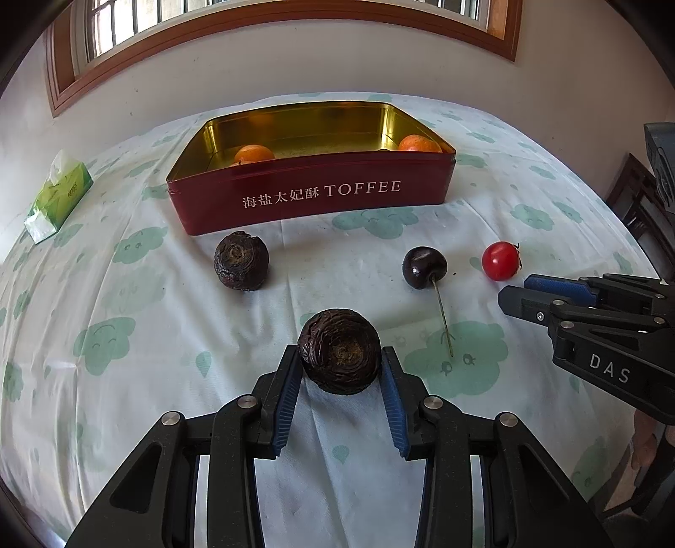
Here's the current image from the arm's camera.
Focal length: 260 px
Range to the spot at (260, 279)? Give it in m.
0.151m from the camera.
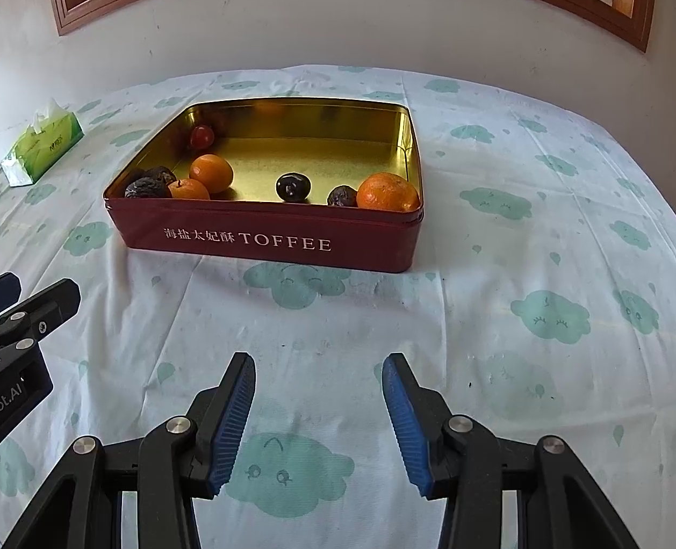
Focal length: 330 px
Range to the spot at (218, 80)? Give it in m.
0.504m from the camera.
